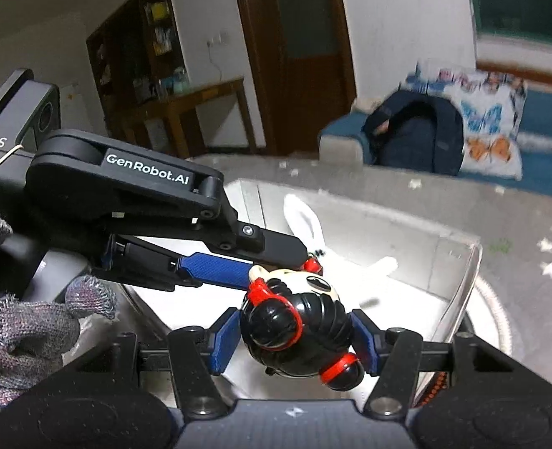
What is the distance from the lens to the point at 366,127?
3.737 ft

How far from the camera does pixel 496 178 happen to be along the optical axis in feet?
3.442

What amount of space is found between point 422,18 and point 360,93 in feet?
2.200

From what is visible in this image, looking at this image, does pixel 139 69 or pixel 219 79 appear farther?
pixel 139 69

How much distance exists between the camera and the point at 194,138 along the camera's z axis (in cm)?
305.0

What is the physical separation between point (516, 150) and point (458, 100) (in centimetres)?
35.7

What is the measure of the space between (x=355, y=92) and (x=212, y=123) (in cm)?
146.0

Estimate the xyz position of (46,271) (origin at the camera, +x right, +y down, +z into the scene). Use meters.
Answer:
(-0.112, 0.021, 0.119)

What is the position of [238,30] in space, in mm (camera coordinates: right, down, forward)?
(-322, -1546, 2117)

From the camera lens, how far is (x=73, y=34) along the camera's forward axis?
318.4 centimetres

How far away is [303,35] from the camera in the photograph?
2.094 metres

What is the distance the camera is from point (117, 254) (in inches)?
6.79

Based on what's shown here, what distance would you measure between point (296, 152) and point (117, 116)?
2853 mm

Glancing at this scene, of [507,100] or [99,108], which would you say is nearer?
[507,100]

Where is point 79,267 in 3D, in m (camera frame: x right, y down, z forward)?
(-0.098, 0.020, 0.131)

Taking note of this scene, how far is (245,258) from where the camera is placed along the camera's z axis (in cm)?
15.6

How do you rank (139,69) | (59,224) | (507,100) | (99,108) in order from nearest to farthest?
(59,224), (507,100), (139,69), (99,108)

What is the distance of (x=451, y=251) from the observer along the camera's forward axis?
0.213 meters

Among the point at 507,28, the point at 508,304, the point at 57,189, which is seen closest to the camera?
the point at 57,189

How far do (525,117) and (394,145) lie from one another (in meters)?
0.834

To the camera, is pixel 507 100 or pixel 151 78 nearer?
pixel 507 100

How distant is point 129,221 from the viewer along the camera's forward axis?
134 millimetres

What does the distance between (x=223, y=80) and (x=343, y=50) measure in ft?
3.702
